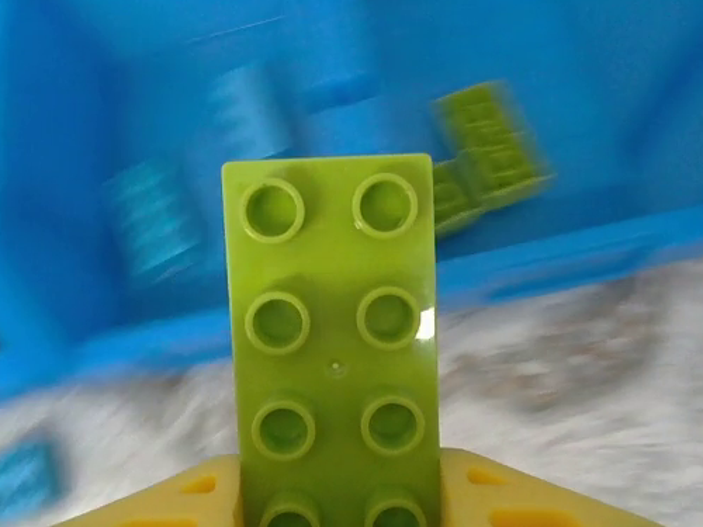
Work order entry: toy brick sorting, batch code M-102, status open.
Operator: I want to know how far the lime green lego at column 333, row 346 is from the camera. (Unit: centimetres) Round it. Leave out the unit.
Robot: 8
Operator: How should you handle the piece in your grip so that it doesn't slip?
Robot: Hold its sides with steady, gentle pressure
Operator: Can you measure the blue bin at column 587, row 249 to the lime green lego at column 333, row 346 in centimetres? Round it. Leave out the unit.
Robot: 18
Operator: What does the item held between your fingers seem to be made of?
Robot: Hard, glossy plastic
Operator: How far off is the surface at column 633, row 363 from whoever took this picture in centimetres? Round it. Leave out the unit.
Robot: 26
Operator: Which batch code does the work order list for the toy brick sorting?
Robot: M-102
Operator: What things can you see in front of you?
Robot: I can see a lime green brick between yellow gripper fingers, a blue bin with green and blue bricks in it, a blue piece outside the bin, and a pale, fuzzy-looking surface.
